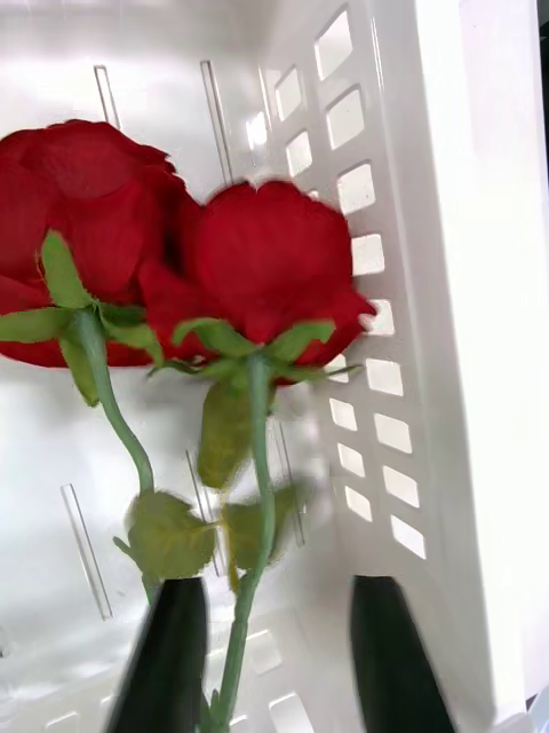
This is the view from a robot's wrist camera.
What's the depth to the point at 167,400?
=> About 0.217 m
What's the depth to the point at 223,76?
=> About 0.204 m
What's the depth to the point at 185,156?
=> About 0.206 m
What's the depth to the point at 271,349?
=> About 0.160 m
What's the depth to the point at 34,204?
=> About 0.134 m
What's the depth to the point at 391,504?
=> About 0.204 m
